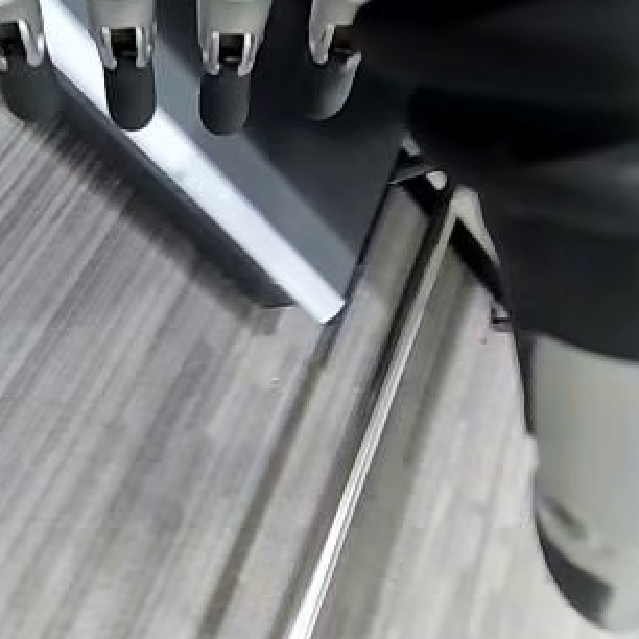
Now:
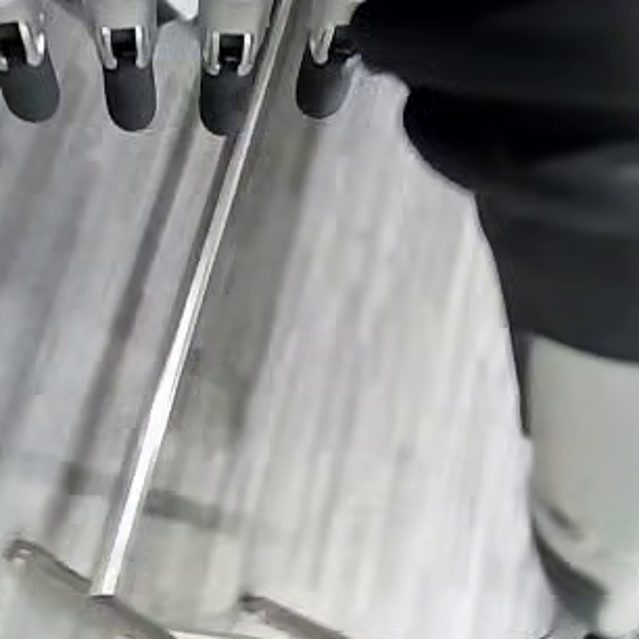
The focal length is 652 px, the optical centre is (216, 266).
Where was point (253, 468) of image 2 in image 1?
out of view
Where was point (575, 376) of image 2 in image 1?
on the gripper
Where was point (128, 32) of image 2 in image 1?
on the gripper
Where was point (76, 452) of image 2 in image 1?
out of view
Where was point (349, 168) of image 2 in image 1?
[468, 426]
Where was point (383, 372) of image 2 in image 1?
out of view
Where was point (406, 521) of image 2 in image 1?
out of view
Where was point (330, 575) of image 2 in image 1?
out of view
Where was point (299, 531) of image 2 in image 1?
out of view
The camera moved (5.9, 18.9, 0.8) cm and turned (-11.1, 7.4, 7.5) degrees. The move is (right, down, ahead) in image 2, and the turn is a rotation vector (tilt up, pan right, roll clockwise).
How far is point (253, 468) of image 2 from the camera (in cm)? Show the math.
Same point in image 1: out of view, so can't triangulate
Depth ≈ 100.2 cm
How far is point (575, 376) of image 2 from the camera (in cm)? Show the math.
Same point in image 1: it moves with the camera, so can't triangulate
Depth ≈ 7.0 cm
